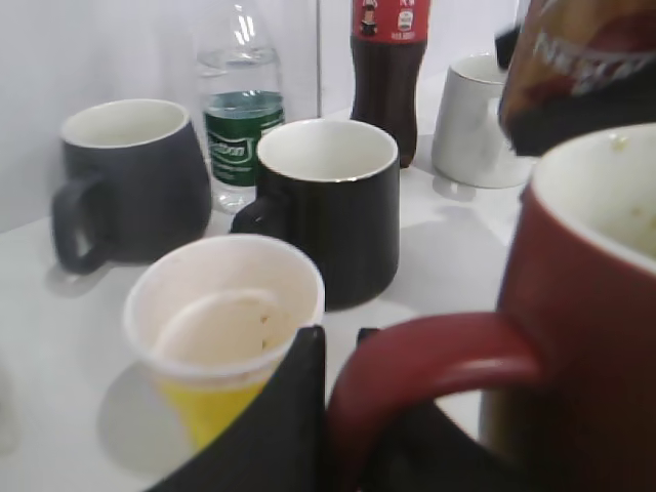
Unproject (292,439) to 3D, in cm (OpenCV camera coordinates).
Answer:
(-0.5, 3.0, 7.3)

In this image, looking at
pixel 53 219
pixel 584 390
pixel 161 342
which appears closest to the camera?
pixel 584 390

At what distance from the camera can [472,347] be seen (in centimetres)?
7.2

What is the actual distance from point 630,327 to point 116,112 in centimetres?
35.0

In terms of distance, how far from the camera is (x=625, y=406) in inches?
2.52

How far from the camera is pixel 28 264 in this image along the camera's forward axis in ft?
1.10

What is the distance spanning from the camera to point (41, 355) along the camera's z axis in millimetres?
271

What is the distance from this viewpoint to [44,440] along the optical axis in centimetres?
22.9

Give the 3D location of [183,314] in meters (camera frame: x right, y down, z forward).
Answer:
(-0.061, 0.036, 0.214)

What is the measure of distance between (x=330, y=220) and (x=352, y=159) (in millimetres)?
65

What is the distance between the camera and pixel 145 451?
0.729 ft

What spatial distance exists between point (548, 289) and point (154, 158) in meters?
0.27

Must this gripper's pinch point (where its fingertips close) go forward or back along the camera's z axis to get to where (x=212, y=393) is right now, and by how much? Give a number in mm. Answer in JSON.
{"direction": "forward", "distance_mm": 44}

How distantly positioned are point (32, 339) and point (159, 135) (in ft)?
0.49

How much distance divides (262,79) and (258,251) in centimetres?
16.5

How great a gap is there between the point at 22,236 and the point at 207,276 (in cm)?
21.6

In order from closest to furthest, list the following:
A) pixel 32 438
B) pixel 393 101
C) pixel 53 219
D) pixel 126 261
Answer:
pixel 32 438
pixel 53 219
pixel 126 261
pixel 393 101

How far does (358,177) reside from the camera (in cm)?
25.8

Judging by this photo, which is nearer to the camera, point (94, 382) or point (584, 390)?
point (584, 390)

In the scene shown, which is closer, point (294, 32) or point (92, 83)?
point (92, 83)

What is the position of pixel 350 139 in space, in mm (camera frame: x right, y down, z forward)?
(14, -55, 312)

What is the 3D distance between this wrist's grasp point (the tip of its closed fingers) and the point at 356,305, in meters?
0.18

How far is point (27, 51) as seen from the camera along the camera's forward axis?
33.6 centimetres

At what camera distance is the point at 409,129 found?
42.2 centimetres

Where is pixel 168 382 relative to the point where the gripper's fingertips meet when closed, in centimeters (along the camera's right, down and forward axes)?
(-5.5, 1.5, 4.5)

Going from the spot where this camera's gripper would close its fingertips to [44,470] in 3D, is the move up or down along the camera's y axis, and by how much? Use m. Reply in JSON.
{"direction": "down", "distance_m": 0.068}
